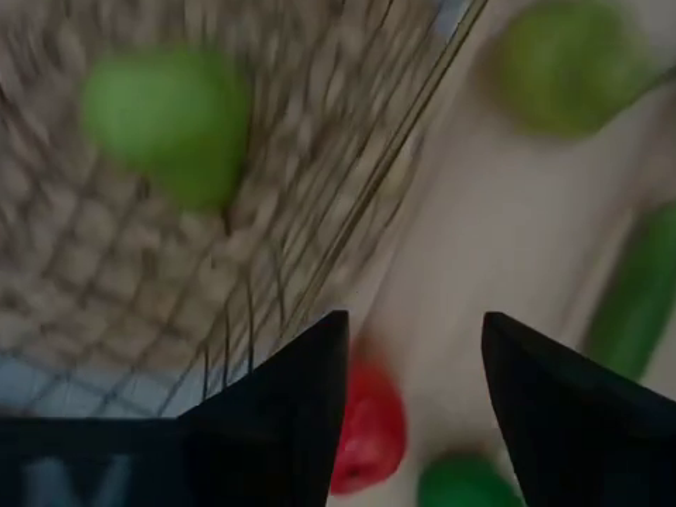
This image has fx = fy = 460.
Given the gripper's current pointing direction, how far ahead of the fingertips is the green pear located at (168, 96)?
Something like 12.6 cm.
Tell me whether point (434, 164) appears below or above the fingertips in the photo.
Point (434, 164) appears above the fingertips in the photo.
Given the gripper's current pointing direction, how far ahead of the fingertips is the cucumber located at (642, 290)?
Something like 18.3 cm.
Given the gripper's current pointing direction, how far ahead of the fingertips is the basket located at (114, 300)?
Something like 16.5 cm.
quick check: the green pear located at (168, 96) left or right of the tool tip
Looks like left.
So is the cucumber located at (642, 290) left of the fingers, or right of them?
It's right for the cucumber located at (642, 290).
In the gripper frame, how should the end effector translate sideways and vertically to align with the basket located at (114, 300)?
Aligning the claw with the basket located at (114, 300) in gripper coordinates takes 18.1 cm to the left and 6.9 cm down.
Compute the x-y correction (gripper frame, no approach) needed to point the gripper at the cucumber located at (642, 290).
It's 16.5 cm to the right and 6.9 cm down.
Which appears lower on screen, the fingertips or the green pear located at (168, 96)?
In the frame, the fingertips appear lower than the green pear located at (168, 96).
